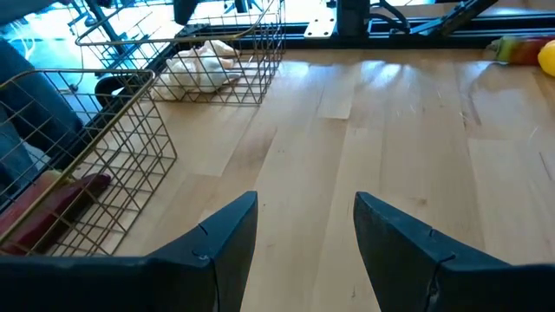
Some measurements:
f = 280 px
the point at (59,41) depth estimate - 2895 mm
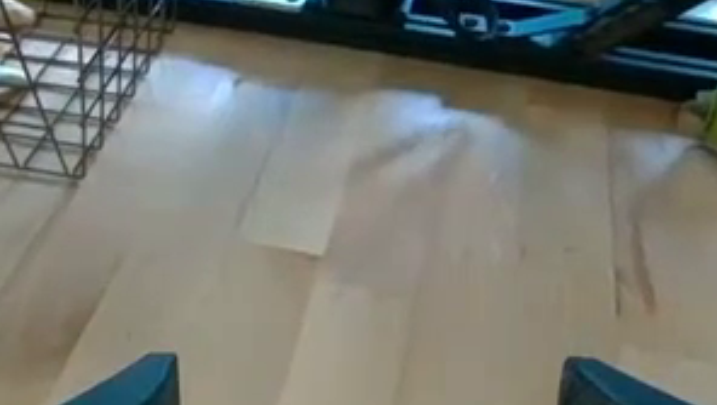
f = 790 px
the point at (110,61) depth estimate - 491 mm
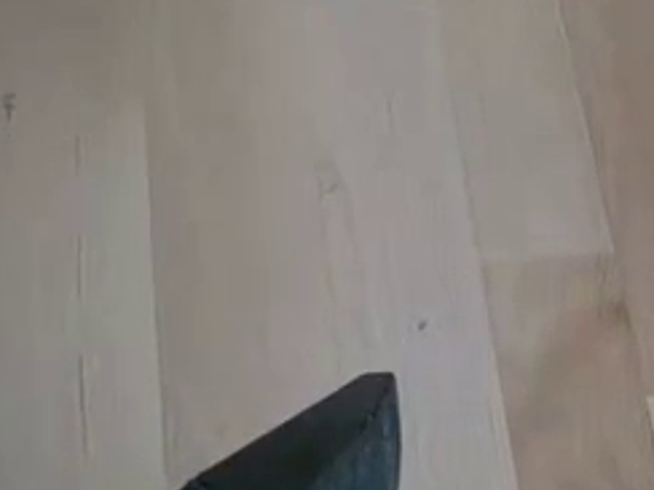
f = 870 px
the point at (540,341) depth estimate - 258 mm
